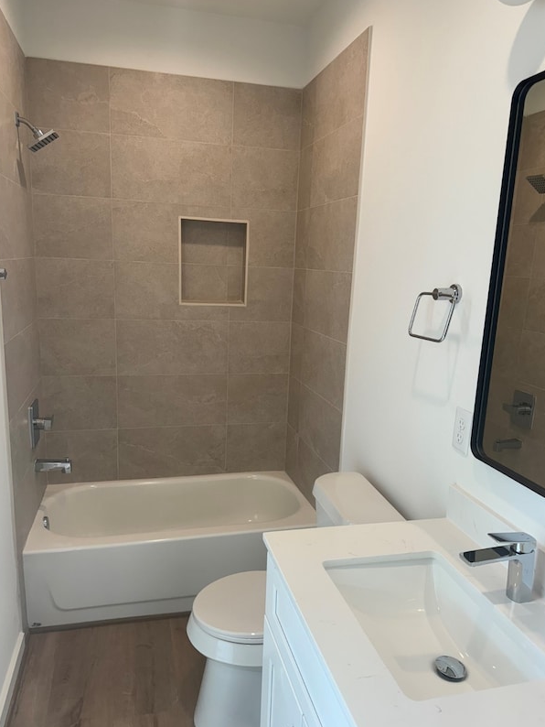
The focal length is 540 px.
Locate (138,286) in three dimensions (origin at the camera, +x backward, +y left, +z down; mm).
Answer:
(-2757, 687, -395)

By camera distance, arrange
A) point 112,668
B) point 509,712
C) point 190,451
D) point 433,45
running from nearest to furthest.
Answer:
1. point 509,712
2. point 433,45
3. point 112,668
4. point 190,451

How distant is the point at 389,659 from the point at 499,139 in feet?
4.03

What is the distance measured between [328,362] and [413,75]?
1.17 metres

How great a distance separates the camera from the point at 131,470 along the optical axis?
9.66ft

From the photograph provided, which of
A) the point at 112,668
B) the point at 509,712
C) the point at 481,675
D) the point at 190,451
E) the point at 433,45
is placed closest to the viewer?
the point at 509,712

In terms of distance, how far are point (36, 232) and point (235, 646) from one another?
6.70 ft

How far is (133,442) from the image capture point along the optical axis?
9.57 feet

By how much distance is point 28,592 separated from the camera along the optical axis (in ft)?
7.32

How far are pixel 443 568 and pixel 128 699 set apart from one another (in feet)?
4.42

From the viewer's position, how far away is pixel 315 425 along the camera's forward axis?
104 inches

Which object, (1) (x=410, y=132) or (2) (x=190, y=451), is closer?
(1) (x=410, y=132)

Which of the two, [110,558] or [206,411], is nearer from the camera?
[110,558]

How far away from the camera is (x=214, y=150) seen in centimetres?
273

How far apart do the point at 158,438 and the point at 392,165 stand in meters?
1.86

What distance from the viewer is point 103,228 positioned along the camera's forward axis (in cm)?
266

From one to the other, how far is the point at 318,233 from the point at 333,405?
2.69 ft

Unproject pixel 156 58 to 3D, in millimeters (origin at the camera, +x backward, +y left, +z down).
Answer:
(-2575, 550, -1447)

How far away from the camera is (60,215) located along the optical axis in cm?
260

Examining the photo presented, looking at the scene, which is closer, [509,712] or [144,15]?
[509,712]

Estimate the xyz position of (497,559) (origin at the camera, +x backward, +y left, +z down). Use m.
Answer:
(-1.11, -0.47, 0.41)

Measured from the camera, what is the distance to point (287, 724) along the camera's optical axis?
4.00 feet

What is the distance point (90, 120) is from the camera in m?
2.56
